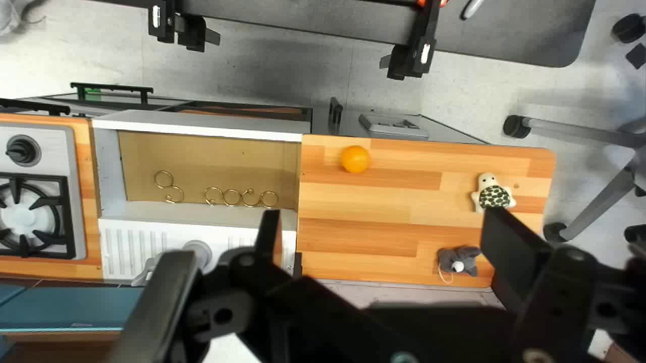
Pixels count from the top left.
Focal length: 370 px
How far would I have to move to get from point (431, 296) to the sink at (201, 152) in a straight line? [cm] Approximately 47.1 cm
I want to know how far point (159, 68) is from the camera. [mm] Approximately 1080 mm
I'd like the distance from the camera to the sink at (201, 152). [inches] Approximately 26.7 in
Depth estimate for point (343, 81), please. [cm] Approximately 109.7 cm
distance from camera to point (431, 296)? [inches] Approximately 23.7 in
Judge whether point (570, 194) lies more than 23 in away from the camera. Yes
